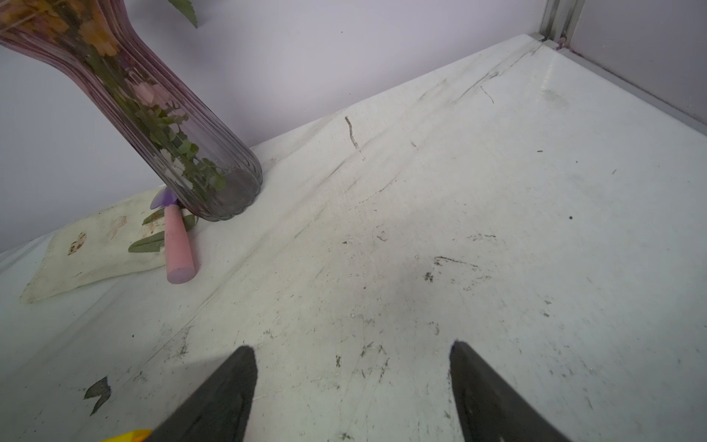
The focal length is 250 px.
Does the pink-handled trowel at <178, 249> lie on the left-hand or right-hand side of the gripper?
Left
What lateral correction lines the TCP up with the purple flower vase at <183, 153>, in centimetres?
Left: 16.4 centimetres
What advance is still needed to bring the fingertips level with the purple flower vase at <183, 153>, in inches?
7.5 inches
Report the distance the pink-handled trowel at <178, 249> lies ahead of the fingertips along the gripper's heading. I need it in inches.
6.8 inches
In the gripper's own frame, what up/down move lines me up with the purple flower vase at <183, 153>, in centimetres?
Up: 2.6 centimetres
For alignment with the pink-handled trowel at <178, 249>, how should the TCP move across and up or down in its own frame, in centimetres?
Left: 18.9 centimetres and down: 7.1 centimetres
